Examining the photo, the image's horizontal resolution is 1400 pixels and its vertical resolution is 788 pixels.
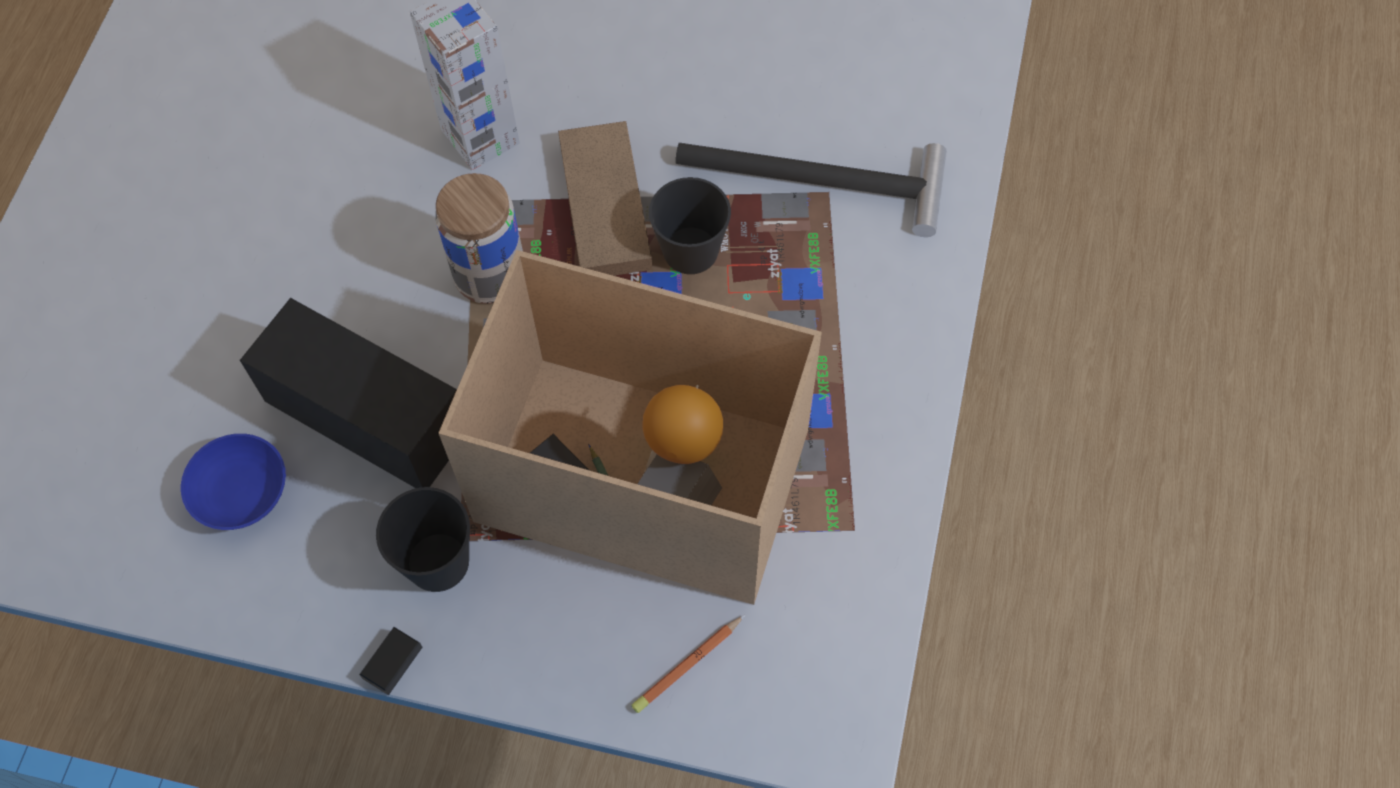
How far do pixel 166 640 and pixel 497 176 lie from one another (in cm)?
62.3

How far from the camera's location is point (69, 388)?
162.4cm

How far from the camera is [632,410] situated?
1604 millimetres

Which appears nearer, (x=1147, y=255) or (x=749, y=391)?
(x=749, y=391)

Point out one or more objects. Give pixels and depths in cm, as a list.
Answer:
- cup (690, 223): 169.6 cm
- jar (477, 234): 153.7 cm

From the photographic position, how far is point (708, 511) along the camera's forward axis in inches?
52.05

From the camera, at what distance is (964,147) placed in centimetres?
175.3

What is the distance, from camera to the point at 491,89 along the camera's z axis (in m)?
1.647

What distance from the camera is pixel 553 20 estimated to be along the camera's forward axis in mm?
1837

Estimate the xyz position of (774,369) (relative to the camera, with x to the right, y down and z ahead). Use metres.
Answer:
(0.073, -0.024, 1.482)

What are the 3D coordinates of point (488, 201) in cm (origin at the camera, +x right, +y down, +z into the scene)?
(-21.6, -19.7, 155.1)

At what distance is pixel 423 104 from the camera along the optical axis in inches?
70.23

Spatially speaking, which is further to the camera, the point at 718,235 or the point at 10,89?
the point at 10,89

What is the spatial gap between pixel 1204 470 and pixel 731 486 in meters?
1.204

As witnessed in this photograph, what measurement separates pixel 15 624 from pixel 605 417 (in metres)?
1.284

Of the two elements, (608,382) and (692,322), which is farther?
(608,382)

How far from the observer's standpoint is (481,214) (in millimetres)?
1544

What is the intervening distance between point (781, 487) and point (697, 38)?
65.1 centimetres
